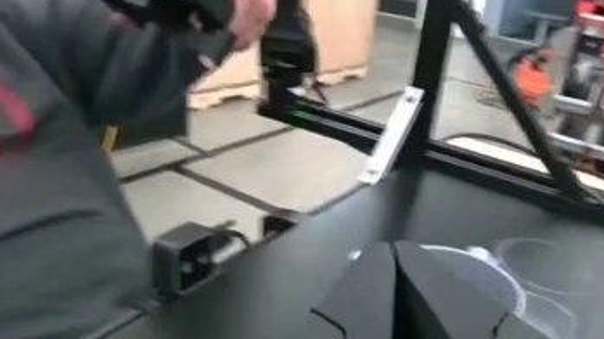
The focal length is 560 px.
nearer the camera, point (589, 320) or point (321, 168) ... point (589, 320)
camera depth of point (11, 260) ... 62.9 centimetres
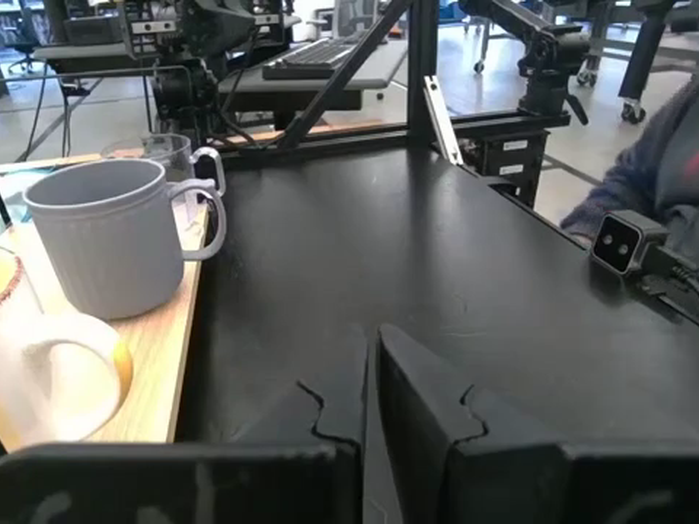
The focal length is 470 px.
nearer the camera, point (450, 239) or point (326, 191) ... point (450, 239)
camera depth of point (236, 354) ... 34.7 centimetres
